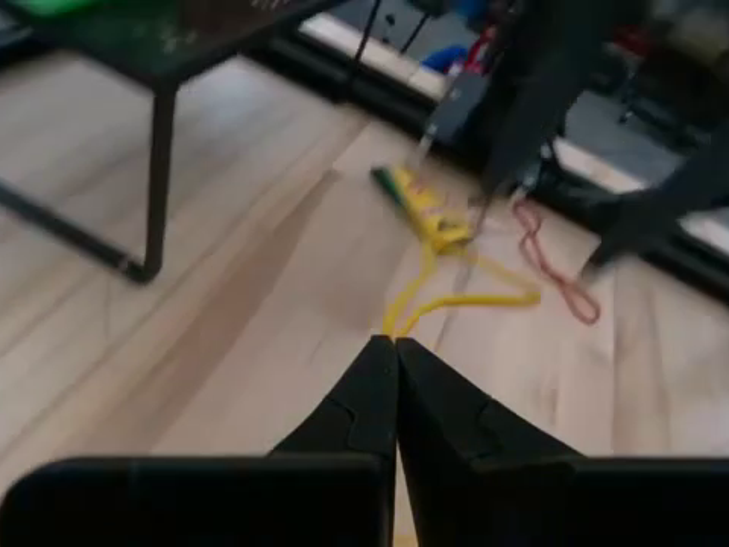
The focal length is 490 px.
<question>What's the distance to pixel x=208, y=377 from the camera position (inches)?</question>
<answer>10.3 in</answer>
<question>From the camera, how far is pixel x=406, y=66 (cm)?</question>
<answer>60.9 cm</answer>
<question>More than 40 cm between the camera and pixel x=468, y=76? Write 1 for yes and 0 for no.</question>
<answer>1</answer>
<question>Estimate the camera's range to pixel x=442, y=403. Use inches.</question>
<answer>2.9 in</answer>
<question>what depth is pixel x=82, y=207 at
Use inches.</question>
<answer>12.2 in</answer>
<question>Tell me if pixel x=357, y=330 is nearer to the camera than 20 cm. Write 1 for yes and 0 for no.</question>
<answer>0</answer>
